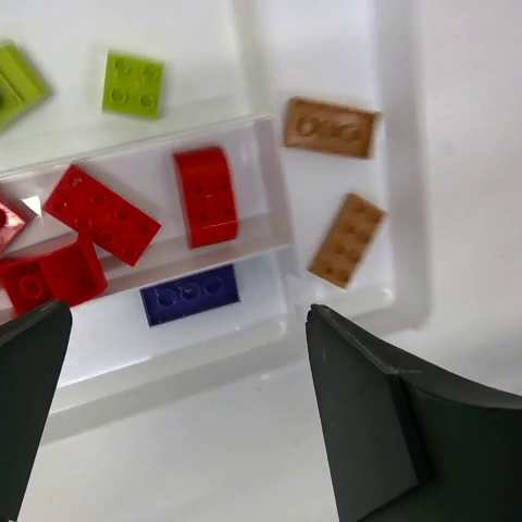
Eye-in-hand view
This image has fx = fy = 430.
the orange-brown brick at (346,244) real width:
31mm
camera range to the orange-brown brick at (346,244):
305mm
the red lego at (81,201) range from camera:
245mm
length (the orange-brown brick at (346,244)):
62mm
